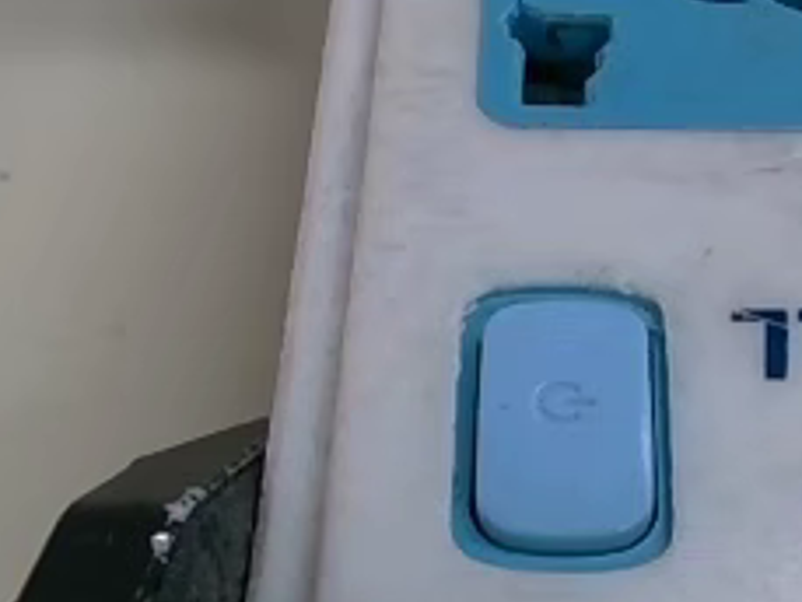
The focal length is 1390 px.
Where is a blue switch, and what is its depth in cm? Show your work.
Position in the image: (565, 432)
Opposite edges: (457, 428), (667, 428)
Apparent span = 667 − 457 = 210 px
True span ≈ 1.3 cm
Distance = focal length × true span / apparent span = 1390 × 1.3 / 210 = 8.6 cm
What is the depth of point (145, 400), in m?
0.125
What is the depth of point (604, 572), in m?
0.078
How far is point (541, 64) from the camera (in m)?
0.105
